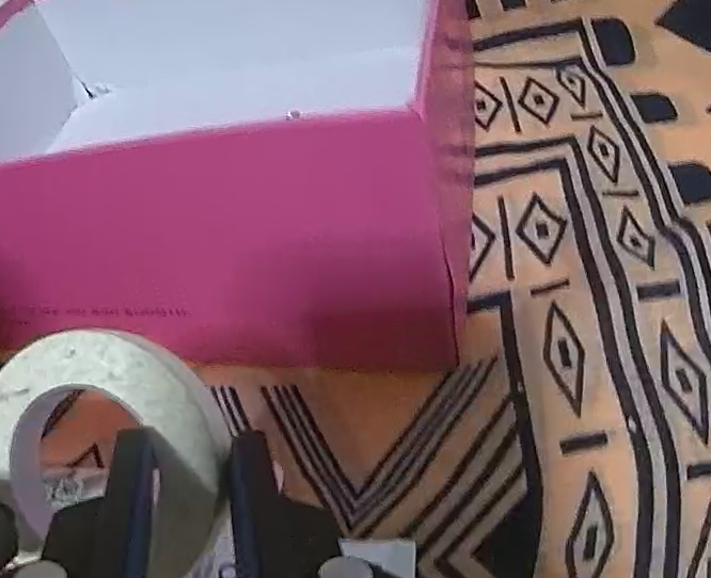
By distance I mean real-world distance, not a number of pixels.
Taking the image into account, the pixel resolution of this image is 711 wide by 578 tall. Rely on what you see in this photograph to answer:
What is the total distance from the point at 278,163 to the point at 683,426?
150 millimetres

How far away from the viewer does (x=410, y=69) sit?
0.368 meters

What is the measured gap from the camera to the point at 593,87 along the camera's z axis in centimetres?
33.5

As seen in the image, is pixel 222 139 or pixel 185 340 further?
pixel 185 340

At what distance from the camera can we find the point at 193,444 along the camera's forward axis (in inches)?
4.62

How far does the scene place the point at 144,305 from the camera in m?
0.231

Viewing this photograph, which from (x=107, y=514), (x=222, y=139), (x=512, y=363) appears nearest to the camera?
(x=107, y=514)

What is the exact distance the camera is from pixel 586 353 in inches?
8.57

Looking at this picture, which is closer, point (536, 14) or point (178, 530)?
point (178, 530)

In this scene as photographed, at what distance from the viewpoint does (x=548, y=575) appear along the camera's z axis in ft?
0.550

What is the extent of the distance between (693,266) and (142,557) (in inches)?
8.30

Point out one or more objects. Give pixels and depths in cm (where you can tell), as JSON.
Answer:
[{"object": "pink box", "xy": [169, 259], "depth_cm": 21.0}, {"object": "tape roll", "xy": [98, 436]}]

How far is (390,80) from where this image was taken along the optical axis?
1.200 ft

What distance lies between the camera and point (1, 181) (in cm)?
19.3

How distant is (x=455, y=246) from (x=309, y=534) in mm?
138

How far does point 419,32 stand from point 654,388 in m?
0.264

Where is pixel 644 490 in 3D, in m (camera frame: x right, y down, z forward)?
(0.090, 0.059, 0.179)

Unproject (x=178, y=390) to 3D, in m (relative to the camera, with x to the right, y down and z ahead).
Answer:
(-0.033, 0.020, 0.121)
